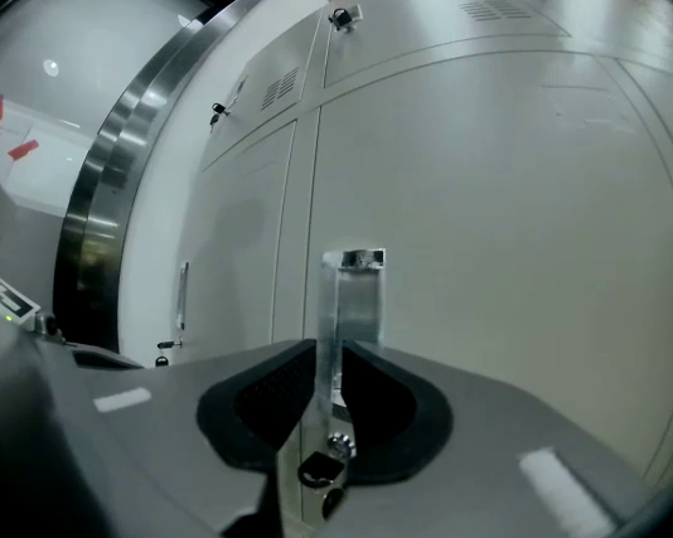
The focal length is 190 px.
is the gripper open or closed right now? Mostly closed, around the handle
Estimate how far from the lens pixel (x=503, y=237) is. around 7.4 centimeters
Which is more close to camera, pixel (x=214, y=188) or the handle @ (x=353, y=296)? the handle @ (x=353, y=296)
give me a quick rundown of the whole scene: A two-fingered gripper with black fingertips is at a metal handle on a pale grey cabinet door. Other cabinet doors around it have keys in their locks, and some have vent slots. On the left there's a shiny metal strip and a pale area with a bit of red on it.
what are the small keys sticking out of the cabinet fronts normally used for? They're used to lock and unlock the cabinet doors.
